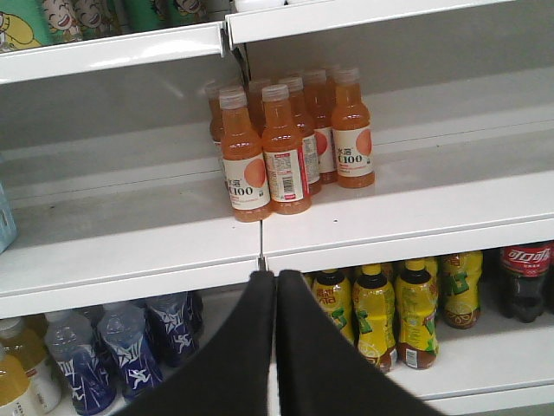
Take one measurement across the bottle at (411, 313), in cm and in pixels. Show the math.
Real size ≈ 5.6 cm
Edge pixels: (399, 314), (435, 313)
Apparent size = √((435 - 399)² + (314 - 313)²) = 36 px
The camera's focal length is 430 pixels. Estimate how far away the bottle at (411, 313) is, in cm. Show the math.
Depth = focal length · real size / apparent size = 430 · 5.6 / 36 = 66.9 cm
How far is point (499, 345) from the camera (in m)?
0.751
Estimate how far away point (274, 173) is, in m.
0.653
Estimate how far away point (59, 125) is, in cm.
84.1
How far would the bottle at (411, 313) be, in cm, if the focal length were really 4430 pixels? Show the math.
Depth = focal length · real size / apparent size = 4430 · 5.6 / 36 = 689.1 cm
